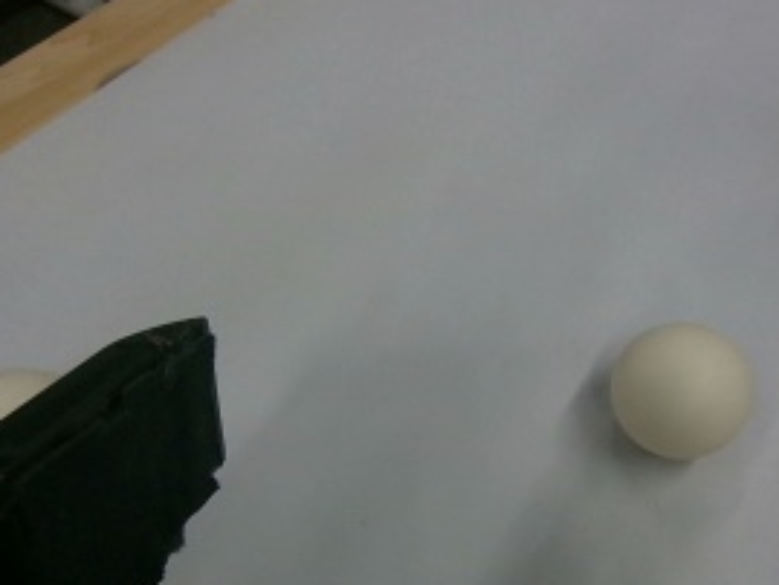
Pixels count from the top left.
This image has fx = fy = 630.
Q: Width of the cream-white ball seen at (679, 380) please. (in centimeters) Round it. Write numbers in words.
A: four centimetres
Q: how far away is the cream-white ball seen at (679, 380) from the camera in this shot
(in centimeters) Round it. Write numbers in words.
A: seventeen centimetres
